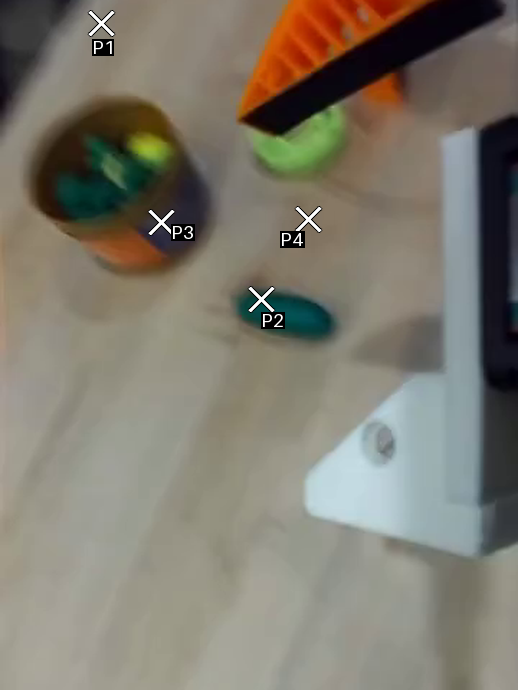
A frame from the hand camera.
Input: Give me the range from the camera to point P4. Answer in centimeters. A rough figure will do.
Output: The camera is 55 cm from point P4.
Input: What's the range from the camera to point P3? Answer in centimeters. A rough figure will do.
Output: That's 55 cm.
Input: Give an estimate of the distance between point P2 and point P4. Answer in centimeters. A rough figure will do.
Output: About 12 cm, straight-line.
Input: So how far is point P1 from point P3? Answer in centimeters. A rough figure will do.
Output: I get 55 cm.
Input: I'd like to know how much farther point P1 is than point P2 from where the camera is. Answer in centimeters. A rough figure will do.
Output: Approximately 39 cm.
